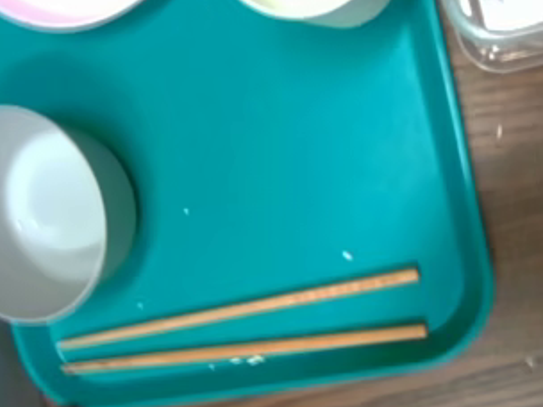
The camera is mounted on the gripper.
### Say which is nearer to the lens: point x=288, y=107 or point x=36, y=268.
Point x=288, y=107

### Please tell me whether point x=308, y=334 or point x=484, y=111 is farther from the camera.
Point x=308, y=334

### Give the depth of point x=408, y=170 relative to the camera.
About 30.4 centimeters

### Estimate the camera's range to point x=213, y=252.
About 35.3 centimeters

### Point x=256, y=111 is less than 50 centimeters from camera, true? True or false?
True

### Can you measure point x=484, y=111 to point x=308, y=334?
About 16.0 centimeters

